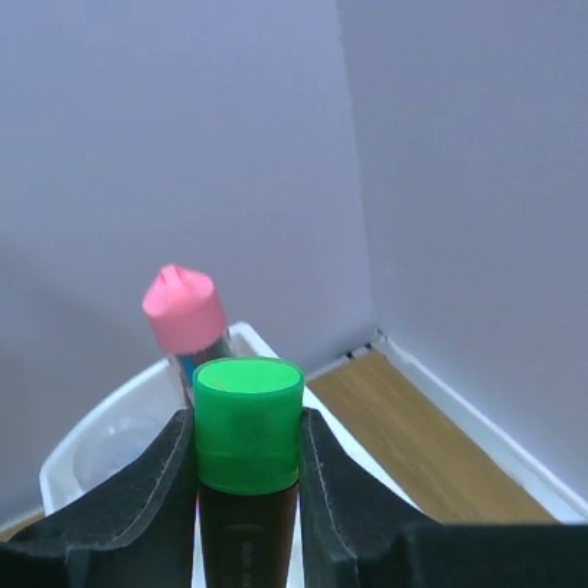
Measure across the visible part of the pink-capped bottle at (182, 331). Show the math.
Actual size ≈ 4.0 cm
Edge pixels: (160, 343), (224, 312)
Size in the image = √((224 - 160)² + (343 - 312)²) = 71 px
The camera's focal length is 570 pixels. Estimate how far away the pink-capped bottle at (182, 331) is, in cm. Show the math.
Depth = focal length × actual size / size in the image = 570 × 4.0 / 71 = 32.1 cm
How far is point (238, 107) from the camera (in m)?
0.552
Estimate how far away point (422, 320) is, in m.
0.670
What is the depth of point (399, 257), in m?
0.652
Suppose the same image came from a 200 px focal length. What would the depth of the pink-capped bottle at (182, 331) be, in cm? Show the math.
Depth = focal length × actual size / size in the image = 200 × 4.0 / 71 = 11.3 cm
